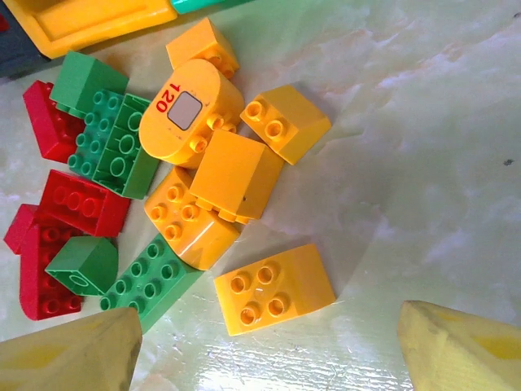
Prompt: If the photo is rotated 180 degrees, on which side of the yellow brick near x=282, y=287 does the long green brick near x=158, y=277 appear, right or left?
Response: right

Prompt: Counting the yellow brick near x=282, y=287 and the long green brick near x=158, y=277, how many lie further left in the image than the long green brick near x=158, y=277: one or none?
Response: none

